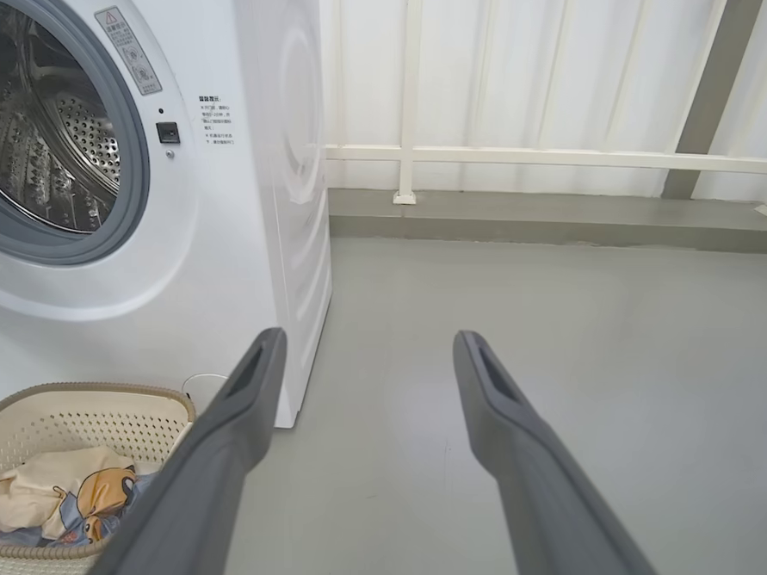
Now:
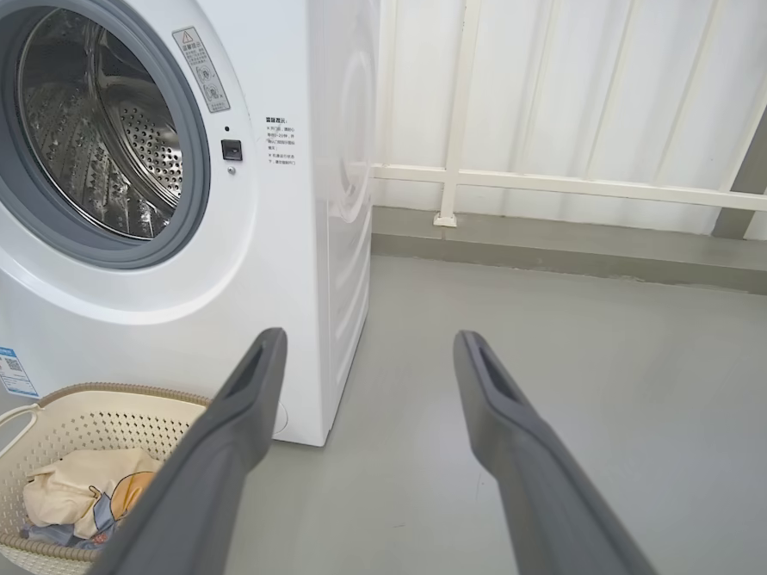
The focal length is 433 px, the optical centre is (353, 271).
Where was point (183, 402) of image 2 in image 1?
[148, 395]
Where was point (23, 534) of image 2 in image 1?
out of view
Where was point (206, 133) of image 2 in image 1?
[139, 117]
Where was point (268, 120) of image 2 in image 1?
[201, 99]
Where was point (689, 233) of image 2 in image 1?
[640, 196]
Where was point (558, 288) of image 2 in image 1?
[518, 258]
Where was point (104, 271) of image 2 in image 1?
[51, 268]
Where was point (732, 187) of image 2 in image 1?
[678, 148]
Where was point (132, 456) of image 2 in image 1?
[98, 454]
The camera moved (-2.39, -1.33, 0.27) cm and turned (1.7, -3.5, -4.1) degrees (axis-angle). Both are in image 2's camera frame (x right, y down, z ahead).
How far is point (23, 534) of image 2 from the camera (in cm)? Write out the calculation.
Match in image 1: out of view, so can't triangulate
Depth by eye ≈ 48.5 cm
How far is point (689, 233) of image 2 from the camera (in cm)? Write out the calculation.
Match in image 1: (640, 196)
Lens distortion: too large to triangulate
Depth by eye ≈ 124.5 cm
